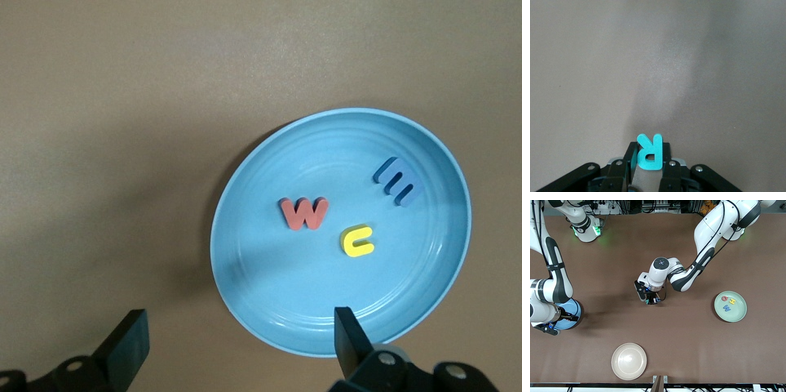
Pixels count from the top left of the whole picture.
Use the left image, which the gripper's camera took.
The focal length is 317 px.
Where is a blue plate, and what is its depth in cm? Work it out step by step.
Position in the image: (269, 322)
Edge pixels: (211, 264), (469, 198)
Apparent size = √((469 - 211)² + (264 - 198)²) = 266 px
True size ≈ 19.3 cm
Depth = focal length × true size / apparent size = 317 × 19.3 / 266 = 23.0 cm
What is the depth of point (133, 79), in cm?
20.8
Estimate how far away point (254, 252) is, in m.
0.244
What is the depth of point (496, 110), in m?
0.242
